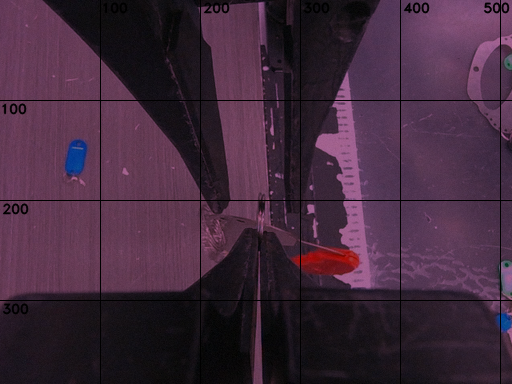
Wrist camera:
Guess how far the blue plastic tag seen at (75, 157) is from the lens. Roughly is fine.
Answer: Approx. 461 millimetres
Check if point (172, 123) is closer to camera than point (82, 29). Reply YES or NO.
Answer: NO
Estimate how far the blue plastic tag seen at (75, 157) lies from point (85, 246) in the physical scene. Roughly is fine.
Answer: Approx. 118 millimetres
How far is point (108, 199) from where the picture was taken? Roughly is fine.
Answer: Approx. 457 millimetres
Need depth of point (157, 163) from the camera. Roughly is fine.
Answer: Approx. 470 millimetres
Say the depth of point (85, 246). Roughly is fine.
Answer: Approx. 443 millimetres
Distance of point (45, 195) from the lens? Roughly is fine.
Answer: Approx. 452 millimetres
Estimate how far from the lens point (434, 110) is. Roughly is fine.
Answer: Approx. 510 millimetres
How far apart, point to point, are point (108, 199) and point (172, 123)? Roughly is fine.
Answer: Approx. 395 millimetres
